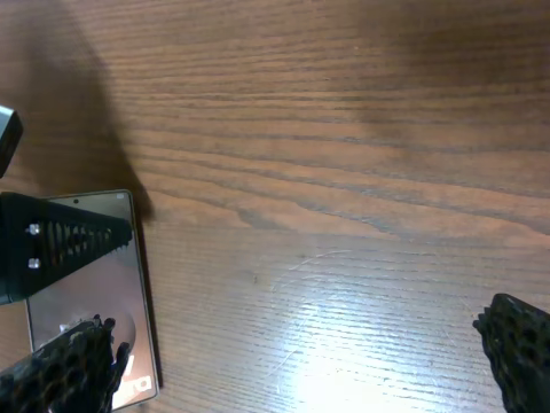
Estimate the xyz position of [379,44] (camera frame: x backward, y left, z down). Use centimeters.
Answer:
(-22.7, -6.5, -10.0)

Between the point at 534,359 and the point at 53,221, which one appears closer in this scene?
the point at 534,359

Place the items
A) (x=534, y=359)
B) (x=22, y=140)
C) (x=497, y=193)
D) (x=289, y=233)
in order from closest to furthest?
(x=534, y=359) → (x=497, y=193) → (x=289, y=233) → (x=22, y=140)

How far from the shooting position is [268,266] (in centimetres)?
25.7

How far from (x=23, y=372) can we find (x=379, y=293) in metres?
0.196

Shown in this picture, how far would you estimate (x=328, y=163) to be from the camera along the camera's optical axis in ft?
0.788

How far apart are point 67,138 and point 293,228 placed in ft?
0.723

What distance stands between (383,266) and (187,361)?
0.166 m

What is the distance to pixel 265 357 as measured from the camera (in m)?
0.260

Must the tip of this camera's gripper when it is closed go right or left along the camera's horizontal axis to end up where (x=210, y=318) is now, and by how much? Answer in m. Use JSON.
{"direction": "left", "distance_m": 0.050}

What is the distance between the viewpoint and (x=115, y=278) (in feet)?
0.962

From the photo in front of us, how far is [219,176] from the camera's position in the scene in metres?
0.270

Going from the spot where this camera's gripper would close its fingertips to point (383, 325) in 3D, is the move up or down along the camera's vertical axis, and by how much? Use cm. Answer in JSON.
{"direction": "down", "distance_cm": 3.9}

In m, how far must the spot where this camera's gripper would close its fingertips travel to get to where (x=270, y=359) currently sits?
0.178

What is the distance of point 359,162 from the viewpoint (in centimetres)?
23.3

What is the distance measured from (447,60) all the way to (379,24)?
0.047m

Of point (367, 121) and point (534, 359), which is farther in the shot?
point (367, 121)

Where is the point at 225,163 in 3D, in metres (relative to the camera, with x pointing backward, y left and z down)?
(-0.268, 0.036, -0.031)

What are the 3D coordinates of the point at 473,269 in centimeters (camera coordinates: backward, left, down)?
(-21.0, -11.4, 3.6)

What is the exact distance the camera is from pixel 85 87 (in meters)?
0.317

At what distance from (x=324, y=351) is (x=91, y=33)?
31.2 cm

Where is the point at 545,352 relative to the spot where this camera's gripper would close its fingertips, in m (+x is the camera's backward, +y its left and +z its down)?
(0.024, -0.051, -0.006)

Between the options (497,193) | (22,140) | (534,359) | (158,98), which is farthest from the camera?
(22,140)

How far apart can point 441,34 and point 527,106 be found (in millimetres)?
63

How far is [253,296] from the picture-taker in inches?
10.30

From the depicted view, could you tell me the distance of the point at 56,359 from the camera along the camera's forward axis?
0.253 feet

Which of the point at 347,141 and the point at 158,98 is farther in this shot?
the point at 158,98
